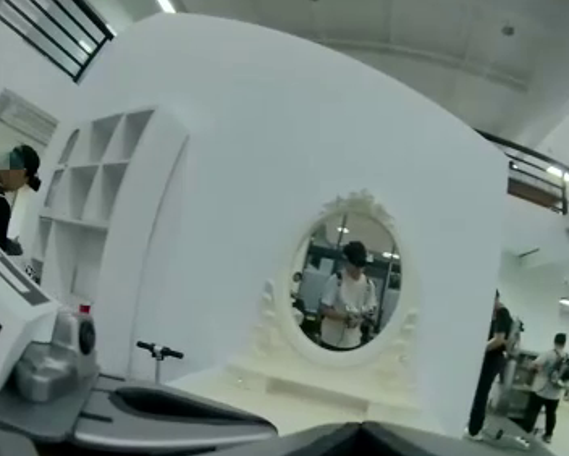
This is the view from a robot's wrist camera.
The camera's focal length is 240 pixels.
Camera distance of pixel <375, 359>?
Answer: Roughly 75.8 centimetres.
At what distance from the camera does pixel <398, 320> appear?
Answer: Maybe 78.2 centimetres.
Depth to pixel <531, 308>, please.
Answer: 247.4 centimetres, roughly.
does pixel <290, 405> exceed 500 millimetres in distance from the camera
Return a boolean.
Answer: True
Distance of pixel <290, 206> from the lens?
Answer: I'd say 106.7 centimetres.
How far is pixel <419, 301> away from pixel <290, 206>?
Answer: It's about 65.5 centimetres.
